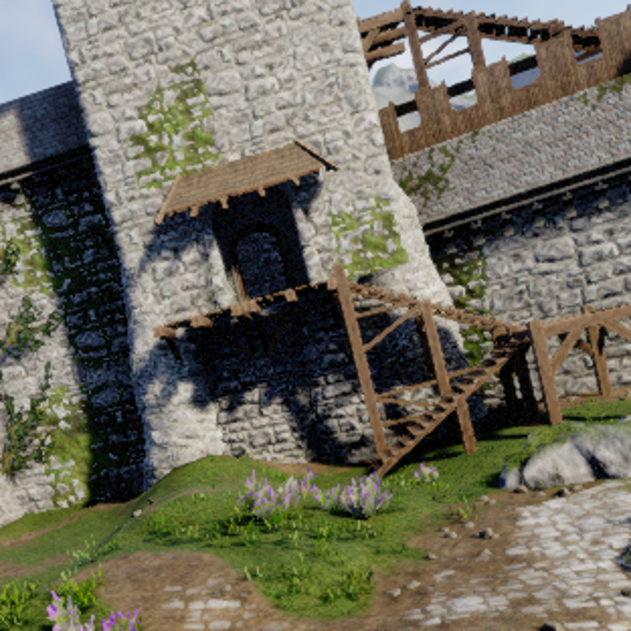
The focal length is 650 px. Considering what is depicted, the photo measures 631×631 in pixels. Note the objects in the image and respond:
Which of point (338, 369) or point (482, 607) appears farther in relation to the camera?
point (338, 369)

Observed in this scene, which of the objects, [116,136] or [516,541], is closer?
[516,541]

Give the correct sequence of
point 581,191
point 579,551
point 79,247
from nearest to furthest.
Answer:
point 579,551 → point 581,191 → point 79,247

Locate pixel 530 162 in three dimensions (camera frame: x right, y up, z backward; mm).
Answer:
(7196, 4948, -24429)

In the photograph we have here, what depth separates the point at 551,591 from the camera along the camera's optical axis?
345 inches

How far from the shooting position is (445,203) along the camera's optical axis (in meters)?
25.1

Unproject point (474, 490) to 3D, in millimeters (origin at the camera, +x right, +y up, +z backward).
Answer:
(3781, -4276, -15609)

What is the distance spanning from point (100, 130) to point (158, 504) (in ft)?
44.7

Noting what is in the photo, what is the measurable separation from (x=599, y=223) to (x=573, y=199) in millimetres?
1246

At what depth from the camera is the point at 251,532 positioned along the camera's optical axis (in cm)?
1318

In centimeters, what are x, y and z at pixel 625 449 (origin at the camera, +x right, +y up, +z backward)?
(661, -300, -1447)

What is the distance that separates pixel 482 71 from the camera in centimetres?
2556

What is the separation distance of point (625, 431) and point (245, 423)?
1220 cm

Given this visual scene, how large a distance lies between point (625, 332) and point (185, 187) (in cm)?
1445

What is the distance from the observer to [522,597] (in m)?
8.67

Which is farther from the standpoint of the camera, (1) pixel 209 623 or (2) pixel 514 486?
(2) pixel 514 486

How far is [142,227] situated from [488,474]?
563 inches

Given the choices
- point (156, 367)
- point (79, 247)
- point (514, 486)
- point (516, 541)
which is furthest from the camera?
point (79, 247)

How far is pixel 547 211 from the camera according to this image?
24.7 meters

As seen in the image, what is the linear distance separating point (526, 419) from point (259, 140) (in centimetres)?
1280

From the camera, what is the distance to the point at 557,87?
980 inches

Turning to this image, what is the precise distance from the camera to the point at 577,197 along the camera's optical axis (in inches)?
965

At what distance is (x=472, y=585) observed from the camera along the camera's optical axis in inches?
379
